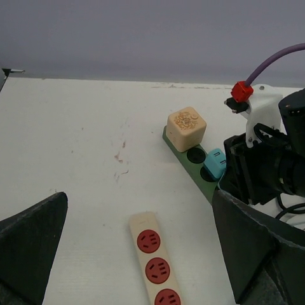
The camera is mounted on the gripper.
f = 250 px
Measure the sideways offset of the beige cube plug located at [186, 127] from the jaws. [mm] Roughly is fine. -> 67 millimetres to the right.
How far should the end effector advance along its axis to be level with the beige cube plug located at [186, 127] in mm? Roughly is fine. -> 248 millimetres.
